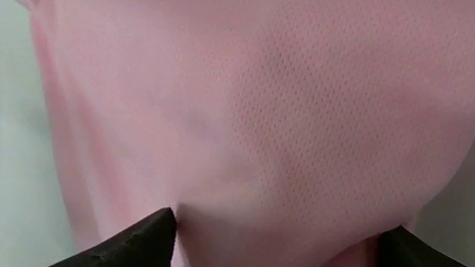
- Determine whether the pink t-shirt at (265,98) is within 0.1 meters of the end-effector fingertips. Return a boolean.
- true
